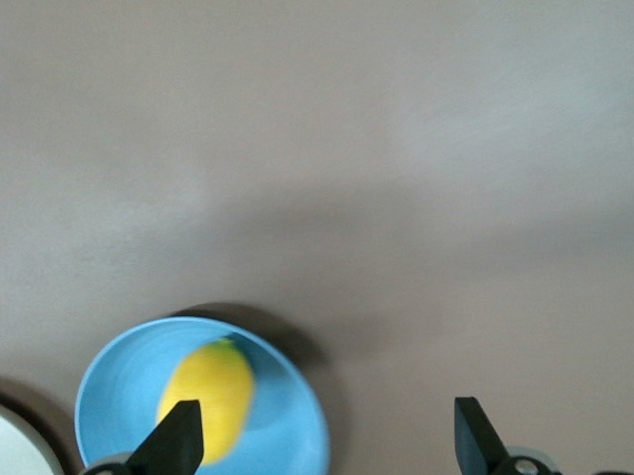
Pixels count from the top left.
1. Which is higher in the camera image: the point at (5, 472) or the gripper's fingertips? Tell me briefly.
In the camera image, the gripper's fingertips appear higher than the point at (5, 472).
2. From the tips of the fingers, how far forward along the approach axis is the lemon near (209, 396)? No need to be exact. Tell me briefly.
12 centimeters in the pointing direction.
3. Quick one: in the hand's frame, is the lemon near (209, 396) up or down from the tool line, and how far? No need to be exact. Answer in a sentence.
The gripper's vertical error to the lemon near (209, 396), expressed in its own frame, is 6 centimeters down.
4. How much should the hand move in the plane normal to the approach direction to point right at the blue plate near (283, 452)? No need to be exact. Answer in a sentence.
The in-plane displacement from the gripper axis to the blue plate near (283, 452) amounts to 5 centimeters left and 13 centimeters down.
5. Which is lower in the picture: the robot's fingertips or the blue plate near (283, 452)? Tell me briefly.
In the picture, the blue plate near (283, 452) appears lower than the robot's fingertips.
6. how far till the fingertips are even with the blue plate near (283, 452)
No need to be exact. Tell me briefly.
Close to 17 centimeters.
